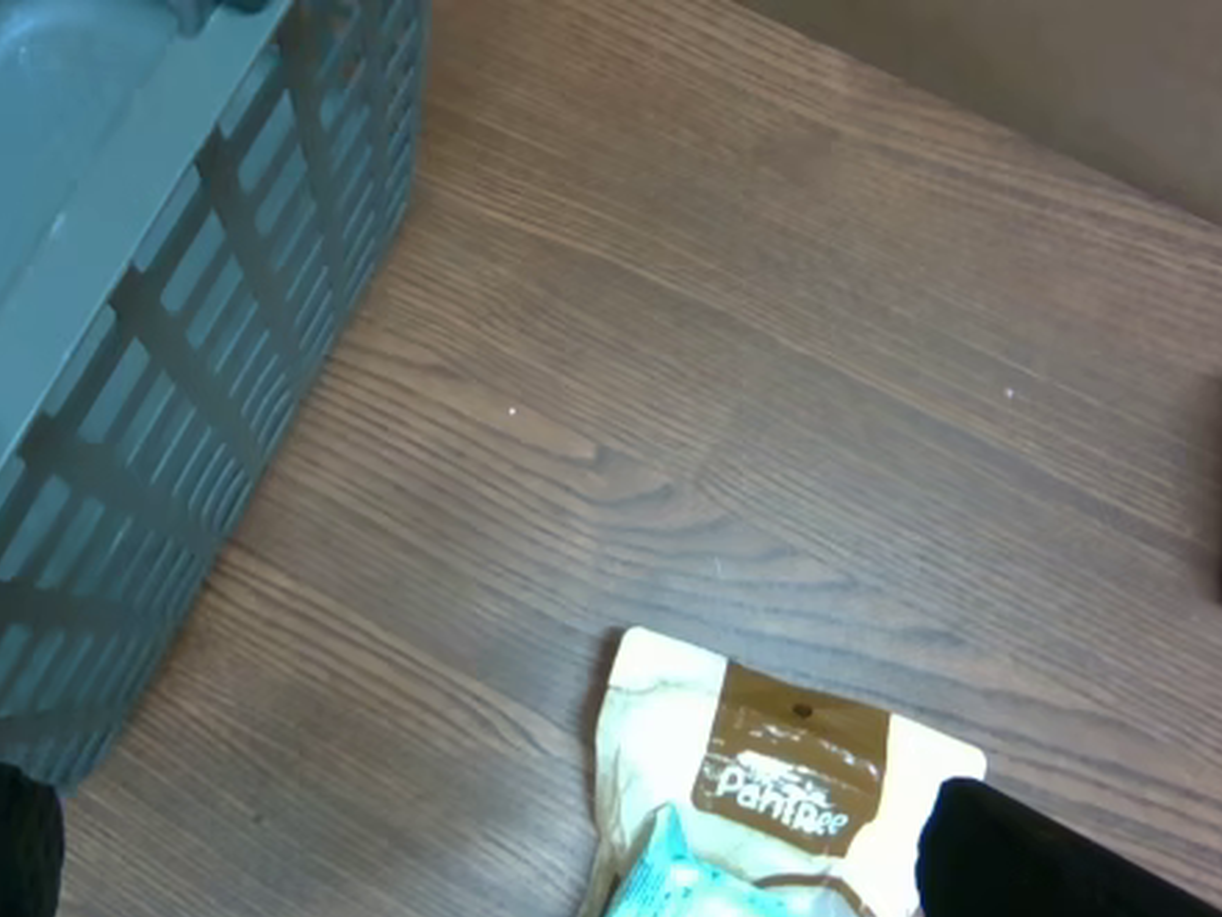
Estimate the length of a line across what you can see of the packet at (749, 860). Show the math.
Real span ≈ 12.6 cm
Edge pixels: (597, 809), (909, 914)
Apparent span = √((909 - 597)² + (914 - 809)²) = 329 px
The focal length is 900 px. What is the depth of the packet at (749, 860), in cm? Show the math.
Depth = focal length × real span / apparent span = 900 × 12.6 / 329 = 34.5 cm
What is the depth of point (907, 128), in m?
0.46
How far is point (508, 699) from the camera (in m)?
0.40
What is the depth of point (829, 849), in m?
0.34
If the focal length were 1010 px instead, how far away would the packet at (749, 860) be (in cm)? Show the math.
Depth = focal length × real span / apparent span = 1010 × 12.6 / 329 = 38.7 cm
